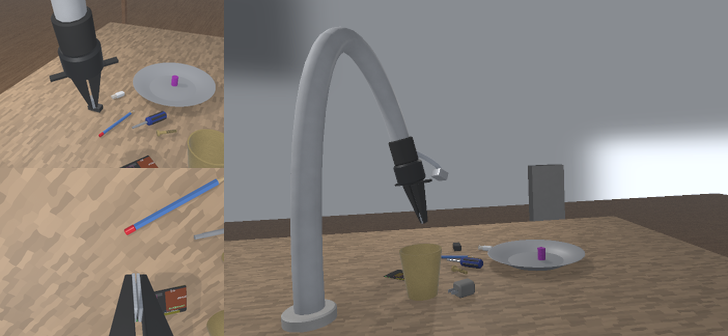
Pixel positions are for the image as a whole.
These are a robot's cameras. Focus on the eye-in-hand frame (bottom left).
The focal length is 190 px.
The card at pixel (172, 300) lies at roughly 11.2in from the camera.
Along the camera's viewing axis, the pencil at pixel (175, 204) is 8.0in out.
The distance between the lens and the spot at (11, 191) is 7.7in.
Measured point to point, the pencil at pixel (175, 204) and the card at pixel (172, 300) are 5.9in apart.
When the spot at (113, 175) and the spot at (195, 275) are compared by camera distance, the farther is the spot at (195, 275).
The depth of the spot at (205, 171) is 7.7in.
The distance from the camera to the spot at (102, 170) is 7.5in.
